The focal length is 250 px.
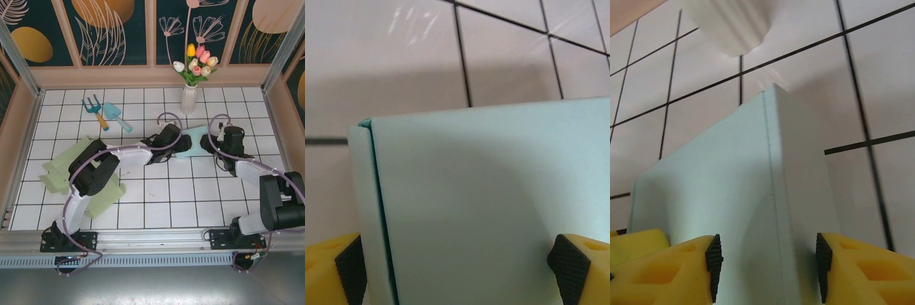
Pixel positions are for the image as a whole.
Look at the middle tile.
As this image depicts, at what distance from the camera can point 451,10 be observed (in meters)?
0.17

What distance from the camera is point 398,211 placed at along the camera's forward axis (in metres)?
0.08

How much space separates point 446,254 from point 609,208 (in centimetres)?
7.6

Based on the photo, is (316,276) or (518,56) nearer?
(316,276)

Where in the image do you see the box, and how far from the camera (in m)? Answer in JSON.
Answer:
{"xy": [511, 178], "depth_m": 0.095}

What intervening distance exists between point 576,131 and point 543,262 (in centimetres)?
5.6

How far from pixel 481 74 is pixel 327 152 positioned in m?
0.11

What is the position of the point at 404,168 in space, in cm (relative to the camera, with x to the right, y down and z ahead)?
(-1.7, 0.5, 8.3)

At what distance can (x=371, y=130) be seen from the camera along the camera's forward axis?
0.268 ft

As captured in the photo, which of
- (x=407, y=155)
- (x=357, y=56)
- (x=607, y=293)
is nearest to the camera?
(x=607, y=293)

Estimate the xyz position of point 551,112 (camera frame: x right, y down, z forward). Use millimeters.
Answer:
(40, -17, 106)

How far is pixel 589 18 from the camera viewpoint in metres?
0.28

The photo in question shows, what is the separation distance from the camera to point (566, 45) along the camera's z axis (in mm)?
239

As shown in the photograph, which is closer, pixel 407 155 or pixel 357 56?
pixel 407 155

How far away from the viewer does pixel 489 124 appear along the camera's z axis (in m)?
0.10

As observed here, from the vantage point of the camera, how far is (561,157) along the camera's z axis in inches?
4.08

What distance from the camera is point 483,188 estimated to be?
90 millimetres

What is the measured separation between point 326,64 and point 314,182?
57 mm
